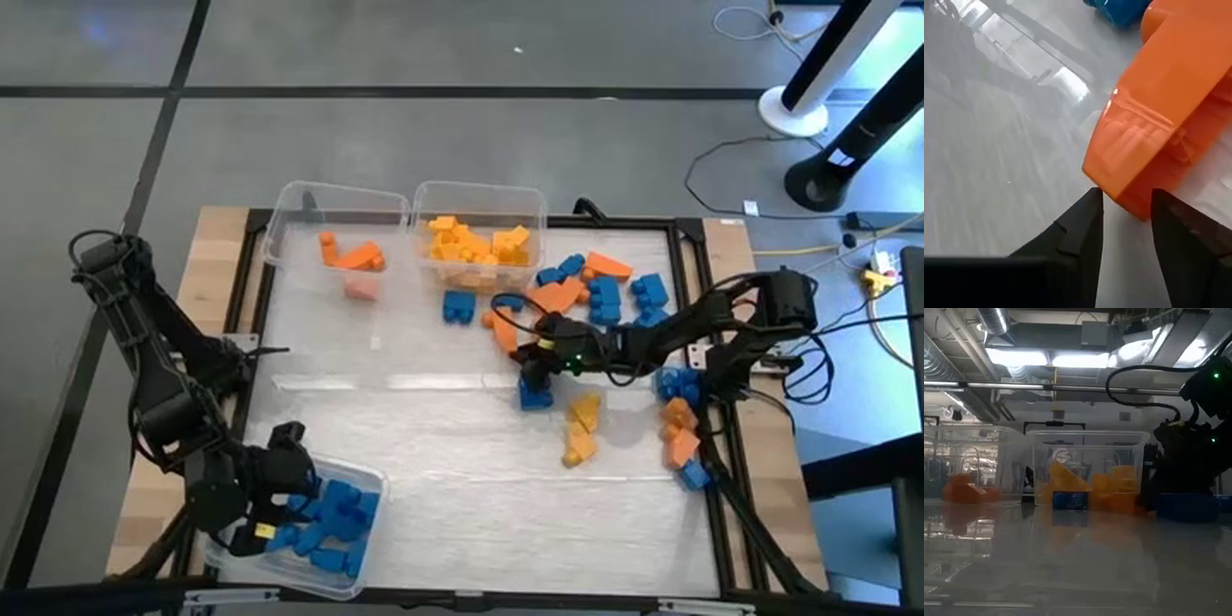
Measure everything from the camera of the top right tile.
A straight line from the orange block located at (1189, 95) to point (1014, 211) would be 11 cm long.
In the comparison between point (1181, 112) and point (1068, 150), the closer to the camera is point (1181, 112).
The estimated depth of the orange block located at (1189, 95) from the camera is 9 cm.
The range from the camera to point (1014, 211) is 15 cm.
